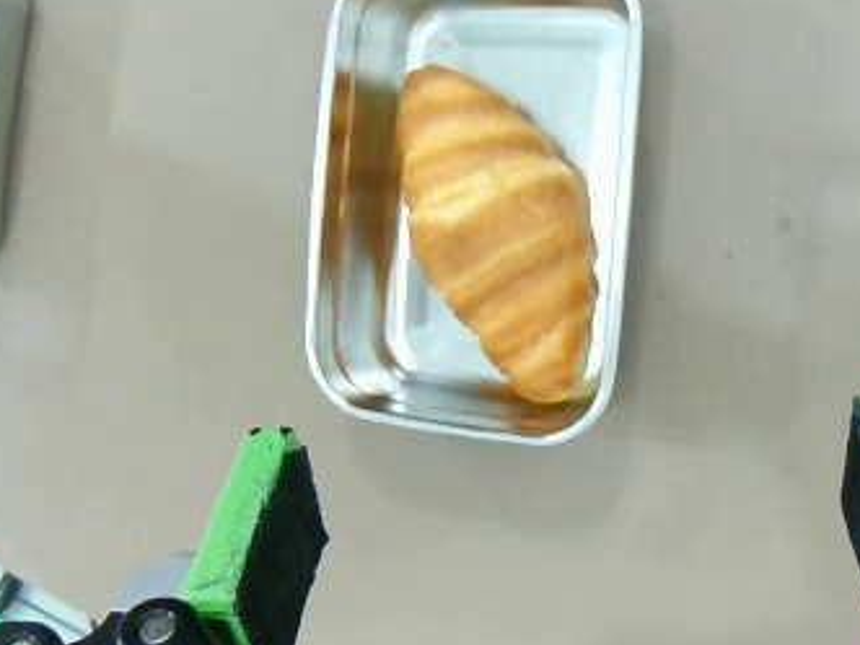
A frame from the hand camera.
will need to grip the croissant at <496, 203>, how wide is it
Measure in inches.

2.7

